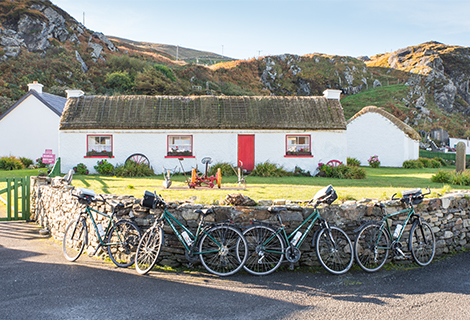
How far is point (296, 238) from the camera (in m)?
5.324
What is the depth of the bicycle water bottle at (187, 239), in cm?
531.2
